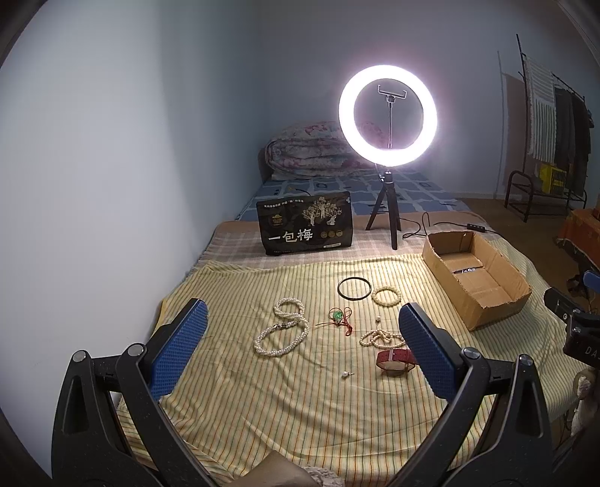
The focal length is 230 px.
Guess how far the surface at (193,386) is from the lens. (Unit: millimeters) Approx. 278 millimeters
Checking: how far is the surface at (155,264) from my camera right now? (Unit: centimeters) Approx. 43.7 centimeters
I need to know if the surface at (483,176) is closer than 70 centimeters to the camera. No
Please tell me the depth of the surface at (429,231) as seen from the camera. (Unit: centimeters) Approx. 64.2 centimeters
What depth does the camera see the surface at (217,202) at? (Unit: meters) Approx. 0.770 meters
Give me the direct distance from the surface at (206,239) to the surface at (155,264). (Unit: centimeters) Approx. 25.0 centimeters
